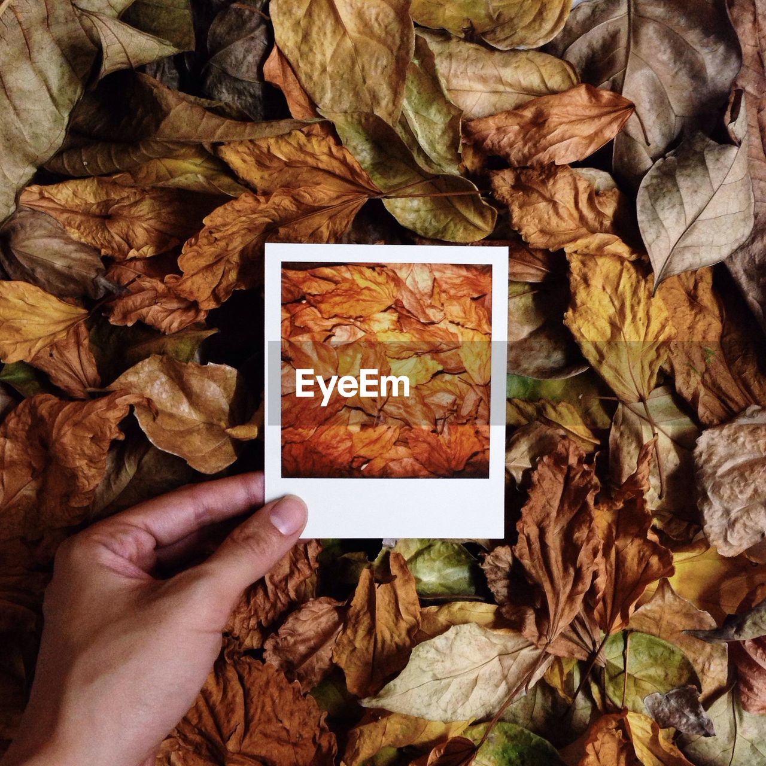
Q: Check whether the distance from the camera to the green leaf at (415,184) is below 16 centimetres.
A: No.
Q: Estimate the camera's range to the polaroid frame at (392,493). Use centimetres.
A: 33.5 centimetres.
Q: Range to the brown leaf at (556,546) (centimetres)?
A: 33.2 centimetres.
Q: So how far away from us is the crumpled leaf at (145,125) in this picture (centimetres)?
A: 31.9 centimetres.
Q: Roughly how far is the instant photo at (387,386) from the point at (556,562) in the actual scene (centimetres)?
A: 9.1 centimetres.
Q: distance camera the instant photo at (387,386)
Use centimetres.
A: 33.5 centimetres.
